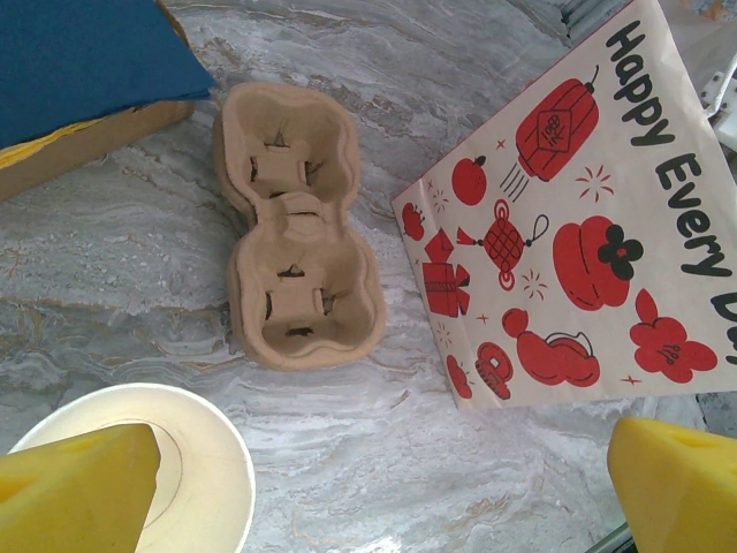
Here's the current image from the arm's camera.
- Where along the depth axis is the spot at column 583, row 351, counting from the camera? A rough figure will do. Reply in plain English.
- 295 millimeters, roughly.
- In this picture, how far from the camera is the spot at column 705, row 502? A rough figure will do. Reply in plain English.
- 67 millimeters or so.
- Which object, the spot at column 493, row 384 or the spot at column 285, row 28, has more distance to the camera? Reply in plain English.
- The spot at column 285, row 28 is further.
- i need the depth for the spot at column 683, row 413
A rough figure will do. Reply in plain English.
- I'd estimate 593 millimeters.
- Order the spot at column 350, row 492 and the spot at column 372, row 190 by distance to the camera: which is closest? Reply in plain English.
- Looks like the spot at column 350, row 492.
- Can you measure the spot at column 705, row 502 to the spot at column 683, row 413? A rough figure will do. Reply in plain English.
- The distance is about 654 millimeters.
